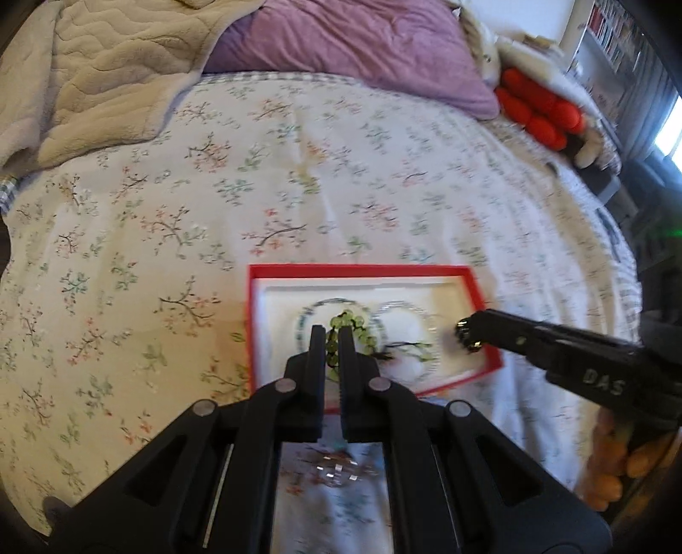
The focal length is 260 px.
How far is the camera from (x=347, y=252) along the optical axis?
250mm

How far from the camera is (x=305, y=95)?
13.25 inches

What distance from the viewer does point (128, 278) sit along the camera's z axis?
0.187 m

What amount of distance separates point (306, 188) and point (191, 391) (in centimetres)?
22.7

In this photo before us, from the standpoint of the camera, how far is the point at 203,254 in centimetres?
21.2

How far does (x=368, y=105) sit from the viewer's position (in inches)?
14.14

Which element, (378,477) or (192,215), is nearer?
(378,477)

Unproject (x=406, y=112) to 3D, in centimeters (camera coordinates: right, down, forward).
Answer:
(13.1, -27.1, 38.4)

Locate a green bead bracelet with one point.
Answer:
(353,323)

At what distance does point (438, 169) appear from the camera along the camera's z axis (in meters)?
0.359

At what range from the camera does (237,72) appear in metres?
0.396

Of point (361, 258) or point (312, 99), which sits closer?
point (361, 258)

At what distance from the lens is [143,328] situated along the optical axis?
16.7cm

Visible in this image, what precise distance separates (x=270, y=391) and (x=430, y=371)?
0.135m

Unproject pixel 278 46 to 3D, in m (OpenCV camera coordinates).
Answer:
(-0.105, -0.447, 0.380)

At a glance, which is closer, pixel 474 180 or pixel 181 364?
pixel 181 364

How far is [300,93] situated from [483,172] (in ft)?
1.102

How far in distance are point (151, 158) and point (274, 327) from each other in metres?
0.270

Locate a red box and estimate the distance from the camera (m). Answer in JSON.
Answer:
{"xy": [472, 289], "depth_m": 0.199}
